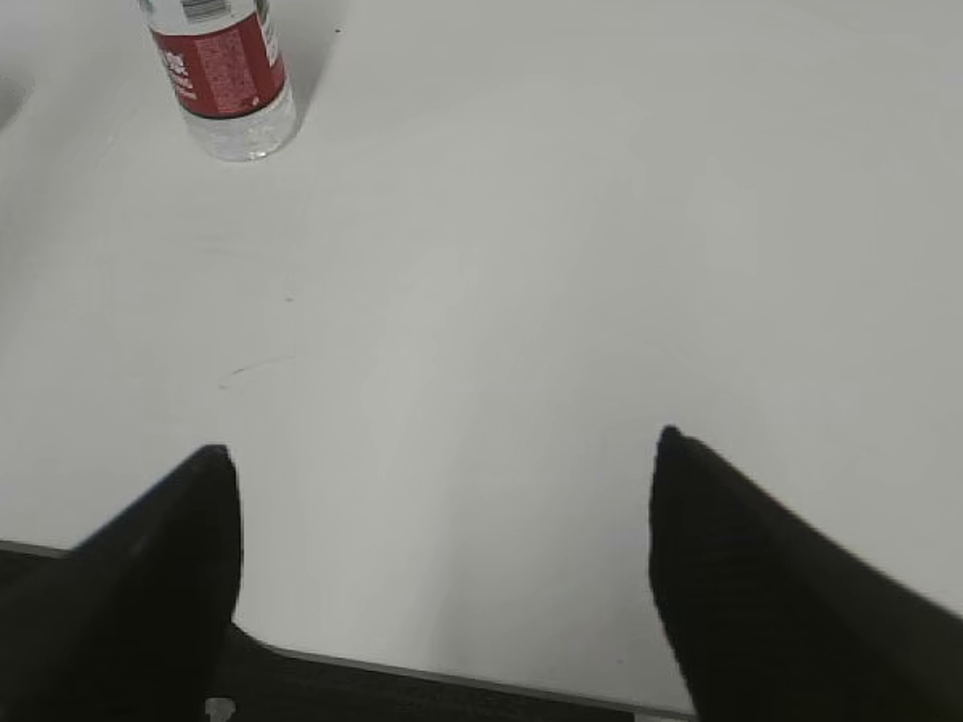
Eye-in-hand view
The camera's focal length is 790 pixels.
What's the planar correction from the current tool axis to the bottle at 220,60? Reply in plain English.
Depth aside, aligning with the bottle at 220,60 needs a move of 0.106 meters to the left and 0.031 meters up.
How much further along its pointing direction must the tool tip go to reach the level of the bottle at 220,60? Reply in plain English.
The axial distance from the jaws to the bottle at 220,60 is 0.318 meters.
